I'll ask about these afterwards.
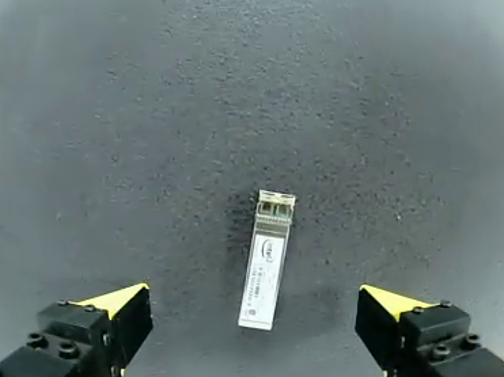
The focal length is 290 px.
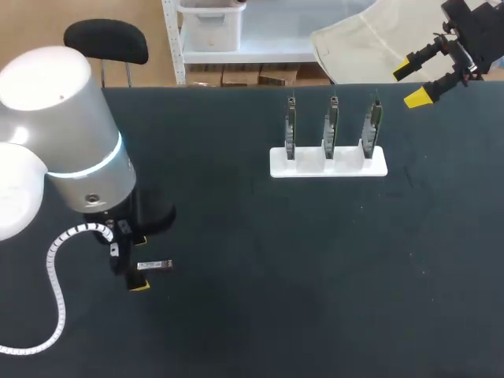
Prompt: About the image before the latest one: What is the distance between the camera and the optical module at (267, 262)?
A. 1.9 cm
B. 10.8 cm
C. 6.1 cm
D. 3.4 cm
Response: B

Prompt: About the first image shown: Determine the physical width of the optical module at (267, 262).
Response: 1.4 cm.

